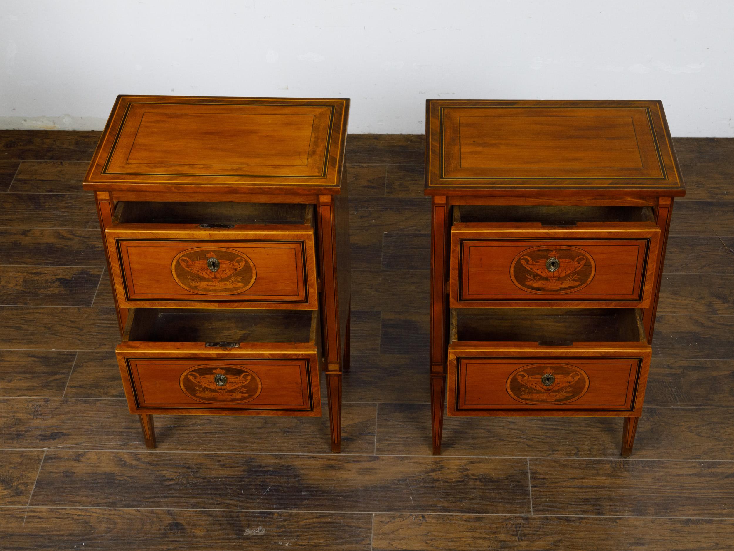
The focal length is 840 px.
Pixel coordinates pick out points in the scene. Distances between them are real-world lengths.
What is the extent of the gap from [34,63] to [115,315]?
1.04m

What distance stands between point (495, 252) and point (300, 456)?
672mm

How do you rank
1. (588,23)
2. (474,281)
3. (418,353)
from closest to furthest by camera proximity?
(474,281) → (418,353) → (588,23)

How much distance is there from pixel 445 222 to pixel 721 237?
3.95 feet

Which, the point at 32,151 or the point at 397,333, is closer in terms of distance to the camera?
the point at 397,333

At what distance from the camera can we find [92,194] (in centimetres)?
254

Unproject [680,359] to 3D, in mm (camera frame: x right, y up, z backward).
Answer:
(760, -204, -2039)

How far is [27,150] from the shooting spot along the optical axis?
275 cm

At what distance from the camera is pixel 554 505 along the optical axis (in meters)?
1.74

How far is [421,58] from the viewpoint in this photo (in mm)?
2621

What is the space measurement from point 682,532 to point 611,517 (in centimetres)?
14

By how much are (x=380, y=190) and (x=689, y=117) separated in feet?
3.47

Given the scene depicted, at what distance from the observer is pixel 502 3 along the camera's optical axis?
98.6 inches

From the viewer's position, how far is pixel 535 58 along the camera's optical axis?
2.62 meters

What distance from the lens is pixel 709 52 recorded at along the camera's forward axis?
8.53ft

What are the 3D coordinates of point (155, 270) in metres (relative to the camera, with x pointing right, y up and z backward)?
(-0.39, 0.01, -1.54)

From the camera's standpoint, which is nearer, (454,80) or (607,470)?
(607,470)

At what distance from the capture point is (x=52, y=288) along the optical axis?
2.26 meters

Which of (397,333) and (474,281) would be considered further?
(397,333)

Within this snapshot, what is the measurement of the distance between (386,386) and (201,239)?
2.29 ft

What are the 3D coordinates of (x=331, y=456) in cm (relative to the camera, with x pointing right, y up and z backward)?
(-8, -40, -184)

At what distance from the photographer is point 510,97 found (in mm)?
2703

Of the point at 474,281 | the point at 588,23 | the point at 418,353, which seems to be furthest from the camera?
the point at 588,23
